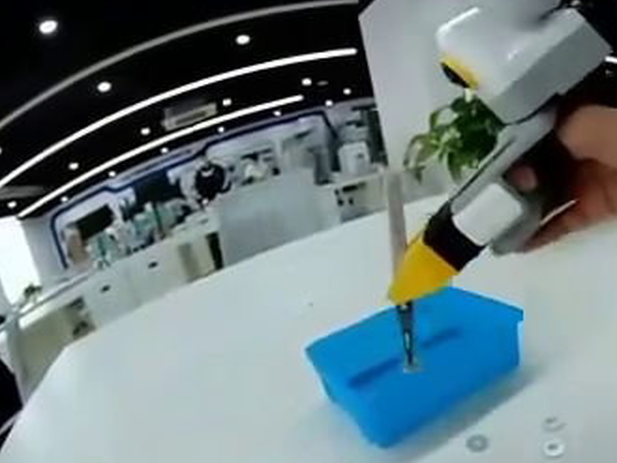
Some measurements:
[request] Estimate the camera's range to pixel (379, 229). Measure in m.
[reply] 1.009 m, roughly.
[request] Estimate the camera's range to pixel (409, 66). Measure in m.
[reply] 3.155 m, roughly.
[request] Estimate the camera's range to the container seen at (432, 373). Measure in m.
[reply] 0.270 m, roughly.
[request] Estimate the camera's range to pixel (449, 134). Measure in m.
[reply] 0.748 m, roughly.
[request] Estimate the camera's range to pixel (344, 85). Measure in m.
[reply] 5.157 m, roughly.
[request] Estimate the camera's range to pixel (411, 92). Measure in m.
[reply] 3.248 m, roughly.
